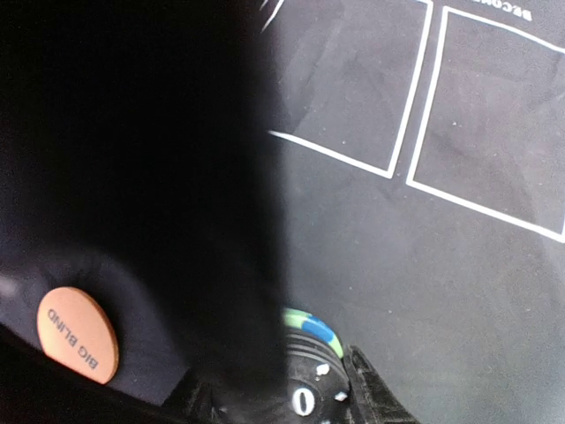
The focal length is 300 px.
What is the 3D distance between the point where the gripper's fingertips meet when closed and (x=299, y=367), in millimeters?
8

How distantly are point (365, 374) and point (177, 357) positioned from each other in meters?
0.07

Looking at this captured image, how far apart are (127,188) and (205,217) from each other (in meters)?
0.04

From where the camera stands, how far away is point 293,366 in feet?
0.32

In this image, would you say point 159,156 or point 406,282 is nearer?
point 406,282

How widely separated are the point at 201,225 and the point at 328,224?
0.154ft

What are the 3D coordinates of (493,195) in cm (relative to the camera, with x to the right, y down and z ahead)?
(8.1, -0.5, 9.5)

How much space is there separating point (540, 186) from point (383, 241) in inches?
2.78

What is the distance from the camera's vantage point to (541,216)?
0.09 meters

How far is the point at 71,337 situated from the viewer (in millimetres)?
105

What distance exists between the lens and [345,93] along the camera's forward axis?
112mm

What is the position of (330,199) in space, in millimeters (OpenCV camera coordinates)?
(18, -3, 106)

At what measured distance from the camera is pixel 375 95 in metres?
0.11

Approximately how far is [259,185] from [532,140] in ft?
0.37

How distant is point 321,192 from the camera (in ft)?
0.35

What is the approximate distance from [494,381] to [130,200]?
0.549ft

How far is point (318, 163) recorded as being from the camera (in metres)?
0.11

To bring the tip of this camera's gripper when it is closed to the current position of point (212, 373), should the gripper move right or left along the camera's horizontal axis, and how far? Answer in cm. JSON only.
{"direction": "left", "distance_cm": 2.0}

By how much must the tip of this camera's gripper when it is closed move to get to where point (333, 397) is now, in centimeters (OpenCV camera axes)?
(1.9, 1.5, -0.3)

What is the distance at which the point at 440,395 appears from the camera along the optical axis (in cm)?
8.8

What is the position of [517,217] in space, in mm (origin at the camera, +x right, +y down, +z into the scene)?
(91, 4, 90)

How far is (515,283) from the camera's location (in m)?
0.09

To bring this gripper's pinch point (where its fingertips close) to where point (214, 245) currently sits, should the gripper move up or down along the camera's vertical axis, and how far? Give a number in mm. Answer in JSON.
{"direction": "up", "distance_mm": 38}
